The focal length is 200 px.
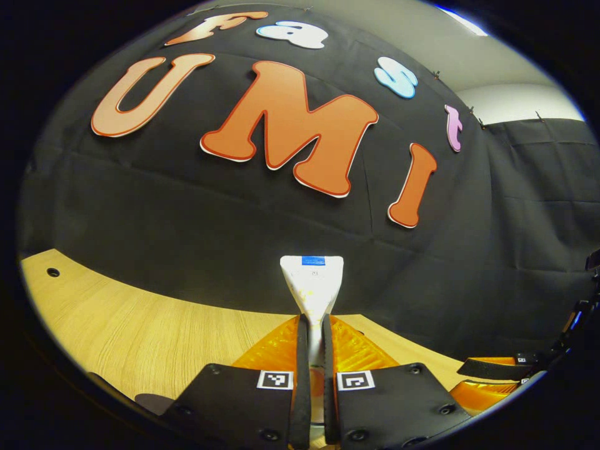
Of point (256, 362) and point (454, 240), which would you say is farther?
point (454, 240)

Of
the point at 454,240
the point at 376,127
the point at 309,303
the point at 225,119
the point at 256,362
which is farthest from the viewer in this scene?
the point at 454,240

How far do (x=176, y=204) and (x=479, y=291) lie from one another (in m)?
1.46

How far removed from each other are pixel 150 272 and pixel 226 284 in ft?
0.63

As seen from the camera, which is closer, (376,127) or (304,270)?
(304,270)

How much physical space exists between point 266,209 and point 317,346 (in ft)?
1.21

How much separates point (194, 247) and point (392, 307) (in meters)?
0.69

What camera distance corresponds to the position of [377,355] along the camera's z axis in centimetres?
6.7

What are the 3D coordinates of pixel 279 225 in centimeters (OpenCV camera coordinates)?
(-4.6, 0.1, 44.9)

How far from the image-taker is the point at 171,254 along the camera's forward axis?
0.37 meters

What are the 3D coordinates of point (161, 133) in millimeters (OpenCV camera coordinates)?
(-277, -204, 284)

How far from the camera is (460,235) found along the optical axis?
71.4 centimetres

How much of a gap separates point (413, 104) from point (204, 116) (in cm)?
64.5

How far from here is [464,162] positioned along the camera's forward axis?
66.5 cm

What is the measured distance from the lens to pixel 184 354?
10.65 inches

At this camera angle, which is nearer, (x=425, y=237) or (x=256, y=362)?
(x=256, y=362)

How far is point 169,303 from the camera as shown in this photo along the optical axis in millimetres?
409

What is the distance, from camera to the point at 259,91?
33.3cm

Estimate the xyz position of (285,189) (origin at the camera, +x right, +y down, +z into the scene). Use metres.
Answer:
(-0.032, -0.088, 0.434)

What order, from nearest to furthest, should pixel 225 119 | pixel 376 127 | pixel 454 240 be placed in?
pixel 225 119, pixel 376 127, pixel 454 240

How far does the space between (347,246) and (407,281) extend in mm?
338

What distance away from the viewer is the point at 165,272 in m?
0.37

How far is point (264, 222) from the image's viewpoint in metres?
0.44
